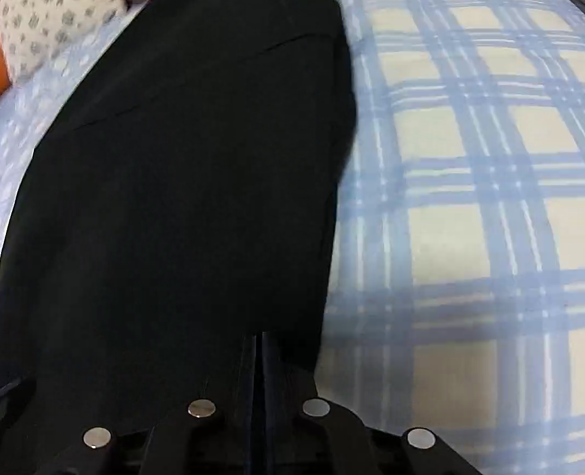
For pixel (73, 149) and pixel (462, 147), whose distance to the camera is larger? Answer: pixel (73, 149)
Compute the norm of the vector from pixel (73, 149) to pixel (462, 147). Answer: 23.5 centimeters
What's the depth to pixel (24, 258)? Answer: 17.1 centimeters
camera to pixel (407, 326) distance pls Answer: 10.4 centimeters
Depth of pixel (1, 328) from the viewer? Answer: 15.4 centimeters
